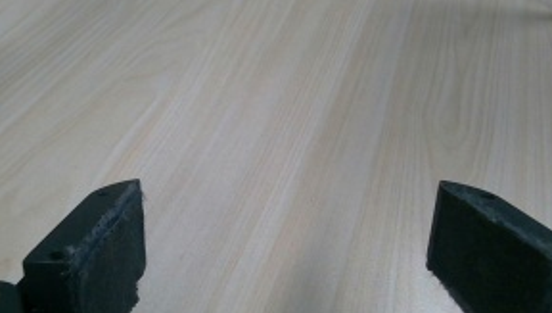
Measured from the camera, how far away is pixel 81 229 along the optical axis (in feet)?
0.239

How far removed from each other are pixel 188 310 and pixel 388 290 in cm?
8.0

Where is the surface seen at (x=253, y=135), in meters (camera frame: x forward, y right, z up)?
(0.220, -0.012, 0.011)

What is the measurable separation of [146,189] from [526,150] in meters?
0.196

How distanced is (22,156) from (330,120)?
0.525 feet

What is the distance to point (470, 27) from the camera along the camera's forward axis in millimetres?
305

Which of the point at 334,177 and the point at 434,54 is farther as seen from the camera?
the point at 434,54

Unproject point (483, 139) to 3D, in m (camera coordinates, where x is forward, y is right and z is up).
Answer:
(0.230, 0.111, 0.009)

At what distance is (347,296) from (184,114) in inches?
5.02

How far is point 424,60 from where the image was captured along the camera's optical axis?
27.5cm

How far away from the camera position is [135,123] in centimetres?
22.0

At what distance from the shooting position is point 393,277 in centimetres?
17.1

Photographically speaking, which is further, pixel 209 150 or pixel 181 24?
pixel 181 24

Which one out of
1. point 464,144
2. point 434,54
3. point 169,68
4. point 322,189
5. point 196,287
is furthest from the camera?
point 434,54

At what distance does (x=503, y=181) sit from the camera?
210 mm

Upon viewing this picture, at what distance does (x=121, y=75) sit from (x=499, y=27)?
0.260 metres

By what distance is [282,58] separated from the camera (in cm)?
26.6

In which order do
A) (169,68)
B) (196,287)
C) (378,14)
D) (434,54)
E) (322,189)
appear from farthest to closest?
(378,14)
(434,54)
(169,68)
(322,189)
(196,287)

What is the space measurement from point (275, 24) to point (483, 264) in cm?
24.0

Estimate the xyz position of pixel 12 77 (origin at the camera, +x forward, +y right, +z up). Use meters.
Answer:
(0.238, -0.155, 0.046)

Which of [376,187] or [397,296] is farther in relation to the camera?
[376,187]

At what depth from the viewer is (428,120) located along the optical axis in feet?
0.777

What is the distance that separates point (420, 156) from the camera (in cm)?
21.8
